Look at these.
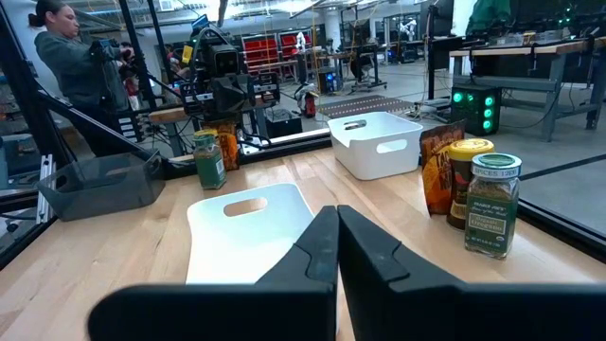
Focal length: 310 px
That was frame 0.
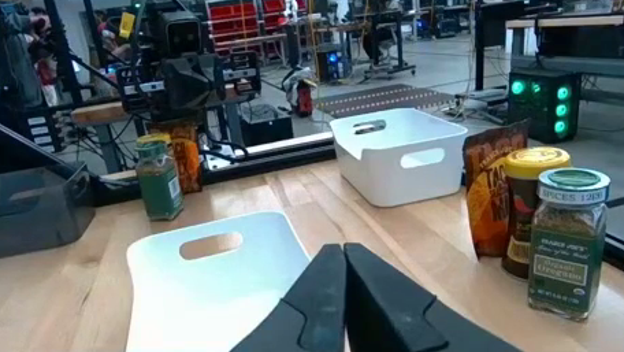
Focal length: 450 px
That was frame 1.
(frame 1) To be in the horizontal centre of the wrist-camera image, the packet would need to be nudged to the left.
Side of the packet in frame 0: right.
